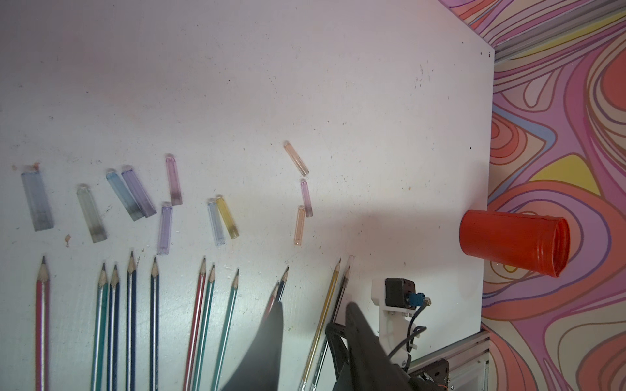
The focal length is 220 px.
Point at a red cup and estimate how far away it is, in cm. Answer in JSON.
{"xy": [520, 240], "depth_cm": 41.4}
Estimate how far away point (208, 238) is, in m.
0.25
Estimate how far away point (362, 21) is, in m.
0.36
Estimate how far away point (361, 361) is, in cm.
6.9
